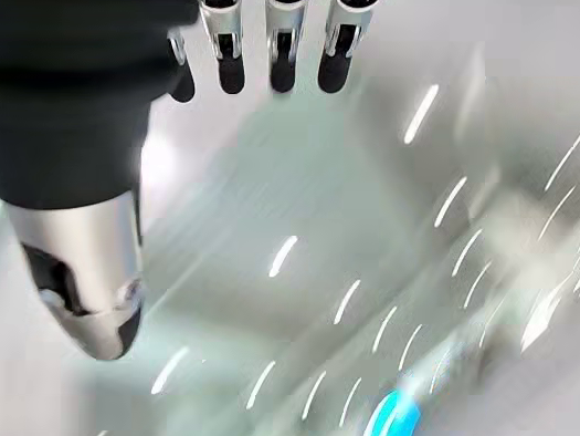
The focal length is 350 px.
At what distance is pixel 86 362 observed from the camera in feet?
1.06

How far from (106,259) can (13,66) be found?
35 millimetres

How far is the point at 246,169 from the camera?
1.164 ft

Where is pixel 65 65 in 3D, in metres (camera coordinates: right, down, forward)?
(-0.030, -0.021, 0.044)

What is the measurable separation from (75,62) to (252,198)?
0.32 metres

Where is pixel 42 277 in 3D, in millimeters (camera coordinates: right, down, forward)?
(-47, 11, 63)

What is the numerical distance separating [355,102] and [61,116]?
0.36 meters

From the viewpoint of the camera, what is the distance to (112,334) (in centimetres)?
7.5

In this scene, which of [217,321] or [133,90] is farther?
[217,321]

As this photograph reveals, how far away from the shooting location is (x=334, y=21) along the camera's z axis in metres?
0.14

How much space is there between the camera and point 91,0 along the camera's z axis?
4.2 cm

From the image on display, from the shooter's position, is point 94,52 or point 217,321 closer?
point 94,52

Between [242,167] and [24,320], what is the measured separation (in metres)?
0.25

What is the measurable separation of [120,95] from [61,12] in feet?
0.04

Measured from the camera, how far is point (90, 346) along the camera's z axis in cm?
7.6

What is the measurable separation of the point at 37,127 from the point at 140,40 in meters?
0.02

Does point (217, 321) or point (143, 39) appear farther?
point (217, 321)

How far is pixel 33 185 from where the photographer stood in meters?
0.05

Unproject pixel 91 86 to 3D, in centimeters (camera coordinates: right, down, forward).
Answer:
(-2.8, -1.9, 4.7)

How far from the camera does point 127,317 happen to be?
0.08 meters

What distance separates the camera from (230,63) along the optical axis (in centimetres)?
15.3
